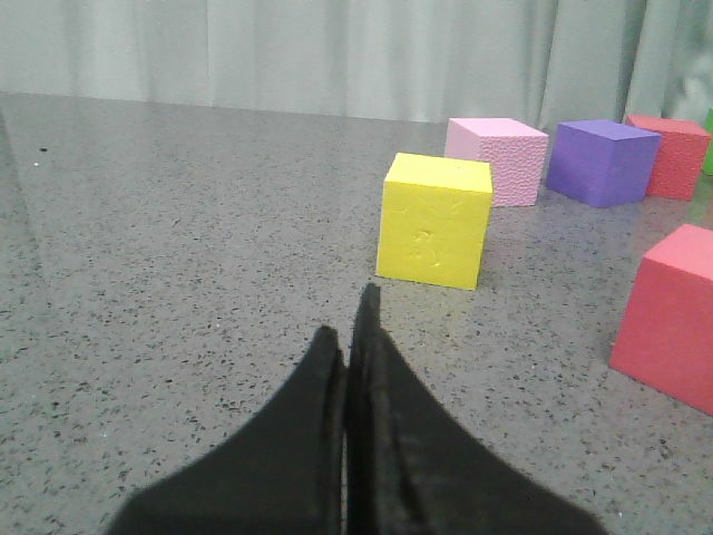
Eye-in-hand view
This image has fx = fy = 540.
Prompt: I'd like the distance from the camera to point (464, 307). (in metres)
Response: 0.30 m

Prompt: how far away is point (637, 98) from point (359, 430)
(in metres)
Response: 0.76 m

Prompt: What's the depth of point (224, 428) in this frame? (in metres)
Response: 0.21 m

